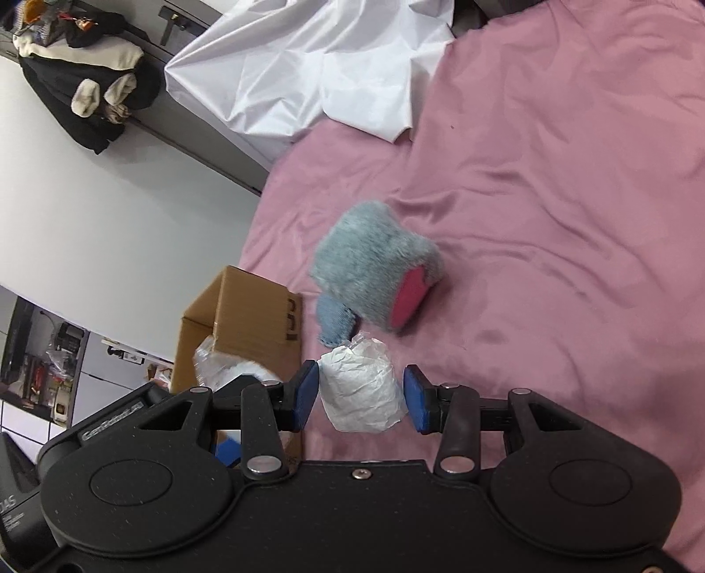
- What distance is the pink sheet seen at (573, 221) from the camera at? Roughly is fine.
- ~162 mm
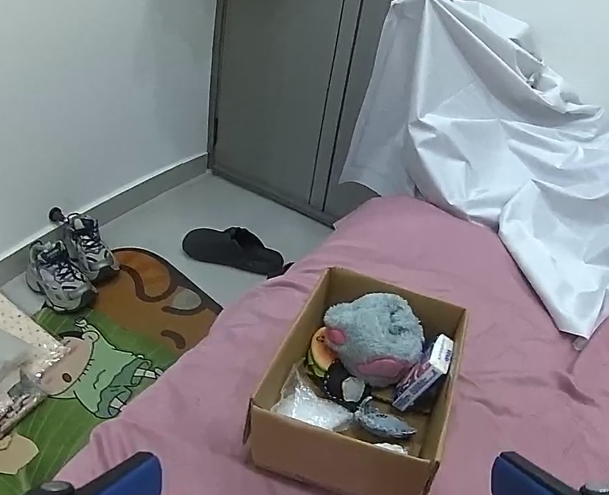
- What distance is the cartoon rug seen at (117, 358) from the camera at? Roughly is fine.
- ~1066 mm
